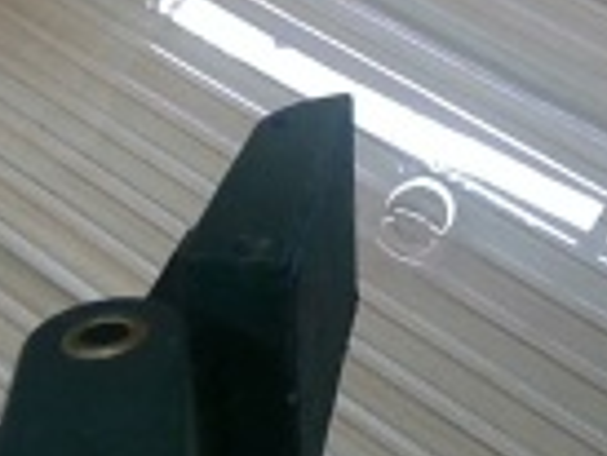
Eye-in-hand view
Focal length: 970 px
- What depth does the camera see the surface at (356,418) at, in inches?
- Depth: 7.4 inches.
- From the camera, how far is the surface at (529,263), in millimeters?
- Looks like 193 millimeters.
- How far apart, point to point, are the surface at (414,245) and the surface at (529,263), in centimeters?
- About 2.4 centimeters.
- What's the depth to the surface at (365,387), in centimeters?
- That's 18.9 centimeters.
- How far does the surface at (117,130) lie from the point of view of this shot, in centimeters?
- 22.0 centimeters or so.
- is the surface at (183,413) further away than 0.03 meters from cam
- Yes.
